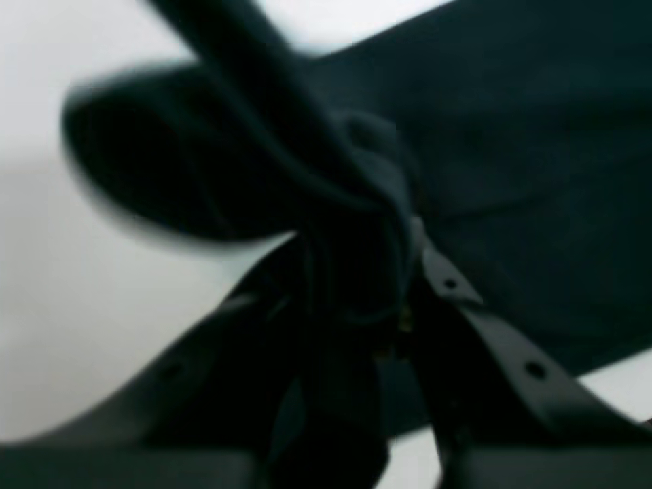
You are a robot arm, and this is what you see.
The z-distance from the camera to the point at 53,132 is 200 mm.
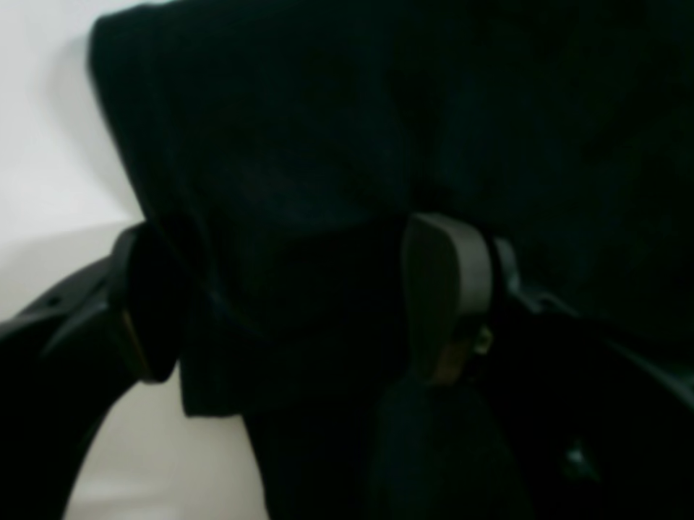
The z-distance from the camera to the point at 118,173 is 106 mm.
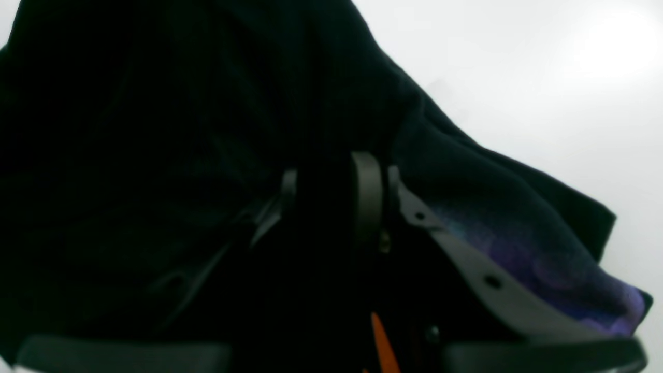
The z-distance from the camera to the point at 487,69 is 124 mm.
